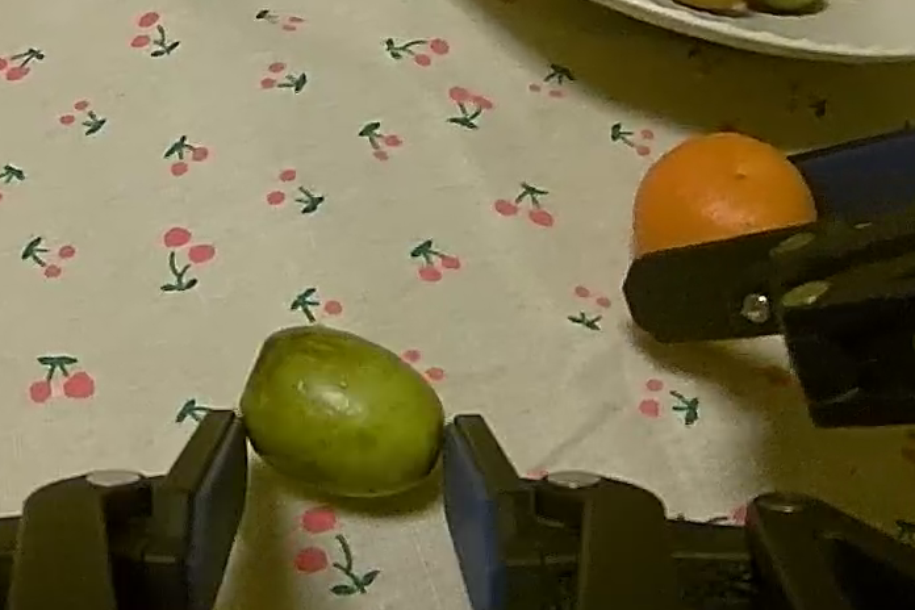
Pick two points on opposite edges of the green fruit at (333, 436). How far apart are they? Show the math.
Actual size ≈ 2.5 cm
Opposite edges: (311, 487), (375, 345)
Apparent size = √((375 − 311)² + (487 − 345)²) = 156 px
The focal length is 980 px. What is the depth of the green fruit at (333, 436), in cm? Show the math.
Depth = focal length × actual size ÷ apparent size = 980 × 2.5 ÷ 156 = 15.7 cm
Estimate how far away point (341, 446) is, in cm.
14.8
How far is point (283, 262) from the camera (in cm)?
21.6
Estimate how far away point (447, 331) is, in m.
0.203
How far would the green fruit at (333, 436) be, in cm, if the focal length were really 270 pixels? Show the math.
Depth = focal length × actual size ÷ apparent size = 270 × 2.5 ÷ 156 = 4.3 cm
